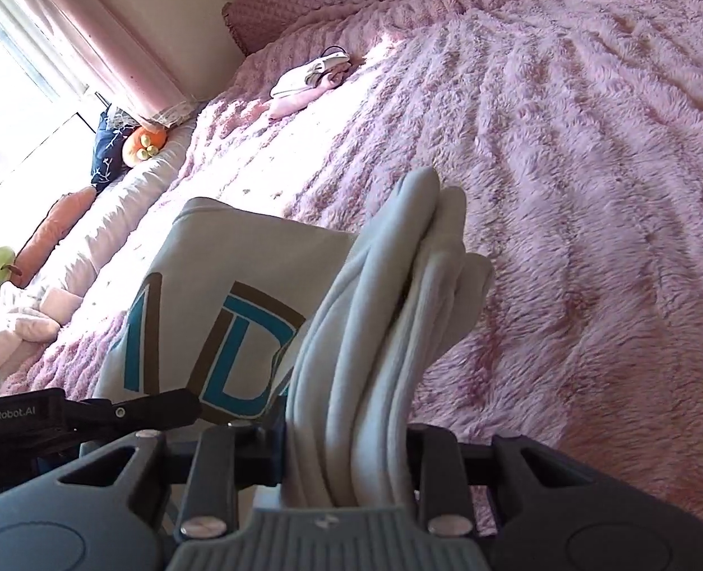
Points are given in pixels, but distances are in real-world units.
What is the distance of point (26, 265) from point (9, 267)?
0.252 feet

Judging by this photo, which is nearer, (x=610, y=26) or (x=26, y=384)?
(x=610, y=26)

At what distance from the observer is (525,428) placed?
227 millimetres

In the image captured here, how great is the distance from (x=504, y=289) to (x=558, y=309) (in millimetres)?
50

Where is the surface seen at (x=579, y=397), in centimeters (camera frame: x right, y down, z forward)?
(14.2, 6.7, 22.6)

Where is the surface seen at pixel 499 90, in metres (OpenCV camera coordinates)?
(0.234, -0.307, 0.581)

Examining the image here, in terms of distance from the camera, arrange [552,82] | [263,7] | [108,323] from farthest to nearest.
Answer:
1. [263,7]
2. [108,323]
3. [552,82]

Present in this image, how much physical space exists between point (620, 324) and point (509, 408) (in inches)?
3.88

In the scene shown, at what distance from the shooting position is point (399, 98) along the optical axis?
0.759 meters

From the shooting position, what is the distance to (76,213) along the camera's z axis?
4.810ft

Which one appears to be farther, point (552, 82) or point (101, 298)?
point (101, 298)

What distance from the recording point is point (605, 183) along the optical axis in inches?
12.56

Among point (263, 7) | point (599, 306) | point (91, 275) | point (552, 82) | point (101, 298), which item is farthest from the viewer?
point (263, 7)

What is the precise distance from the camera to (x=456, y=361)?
29.1 cm

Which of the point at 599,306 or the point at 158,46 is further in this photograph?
the point at 158,46

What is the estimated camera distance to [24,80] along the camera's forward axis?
1592mm

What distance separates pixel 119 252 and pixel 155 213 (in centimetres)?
16.7

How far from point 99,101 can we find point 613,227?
8.219ft

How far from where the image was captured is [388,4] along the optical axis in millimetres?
1371

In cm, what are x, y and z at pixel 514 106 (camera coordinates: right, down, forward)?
(22.8, -25.0, 51.6)

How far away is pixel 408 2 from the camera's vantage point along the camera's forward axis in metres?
1.236

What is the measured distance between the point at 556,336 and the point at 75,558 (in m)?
0.282

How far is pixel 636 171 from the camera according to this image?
12.21 inches
